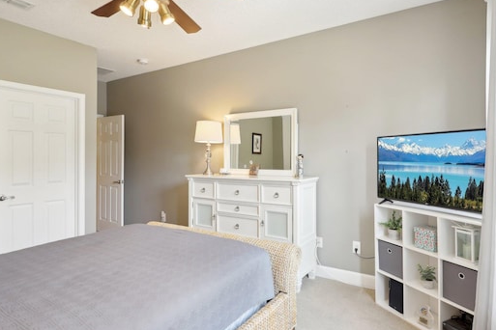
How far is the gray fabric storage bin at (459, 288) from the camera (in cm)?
179.6
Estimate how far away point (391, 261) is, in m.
2.29
